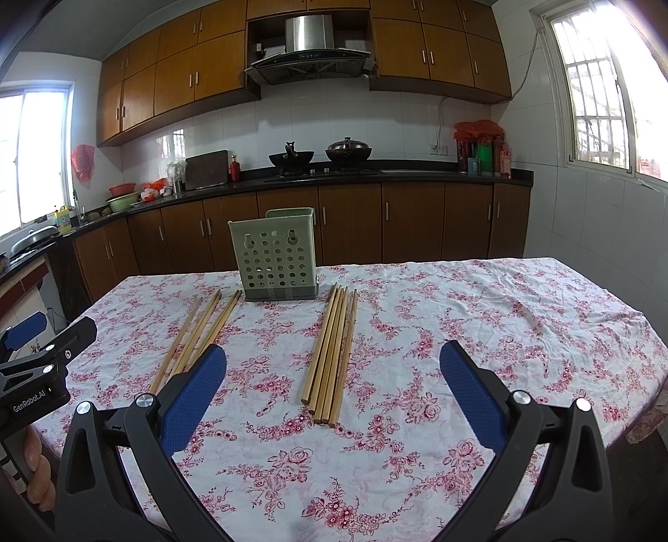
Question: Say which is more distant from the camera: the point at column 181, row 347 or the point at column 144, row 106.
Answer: It would be the point at column 144, row 106.

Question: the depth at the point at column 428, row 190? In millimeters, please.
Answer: Somewhere near 1469 mm.

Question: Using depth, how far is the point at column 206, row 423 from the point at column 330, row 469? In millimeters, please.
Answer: Best guess: 130 mm.

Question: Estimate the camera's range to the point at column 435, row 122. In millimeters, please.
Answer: I'd say 1775 mm.

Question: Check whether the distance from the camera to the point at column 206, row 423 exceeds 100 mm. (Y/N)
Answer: Y.

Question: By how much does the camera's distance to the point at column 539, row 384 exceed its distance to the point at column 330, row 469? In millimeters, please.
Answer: Approximately 37 mm.

